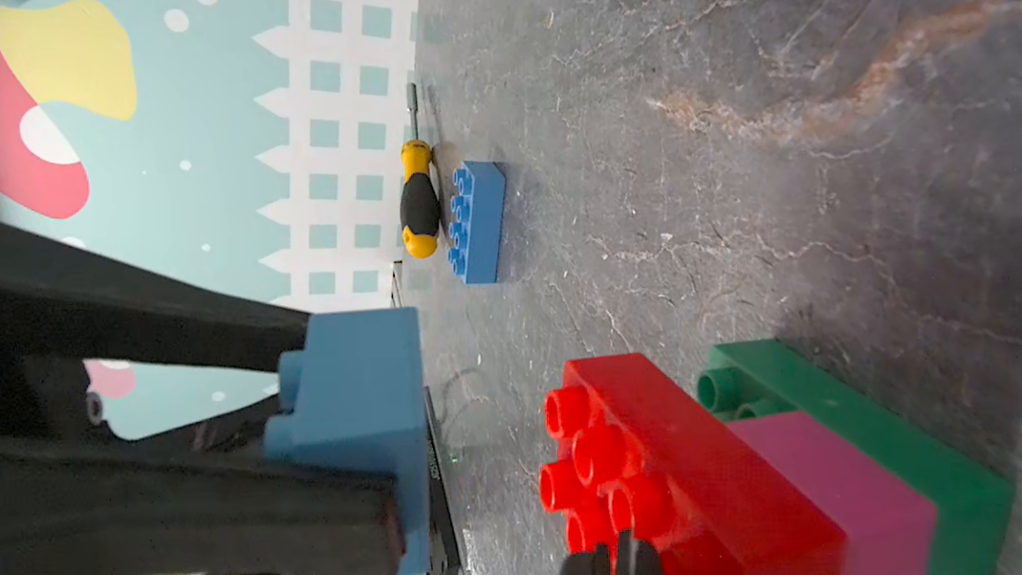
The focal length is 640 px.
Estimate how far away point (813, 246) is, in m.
0.155
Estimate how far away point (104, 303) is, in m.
0.109
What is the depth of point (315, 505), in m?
0.092
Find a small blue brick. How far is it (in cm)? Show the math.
Pixel: (349, 384)
Edge pixels: (265, 449), (426, 441)
Apparent span = √((426 − 265)² + (449 − 441)²) = 161 px
Physical span ≈ 2.4 cm
Distance from the camera = focal length × physical span ÷ apparent span = 640 × 2.4 ÷ 161 = 9.5 cm
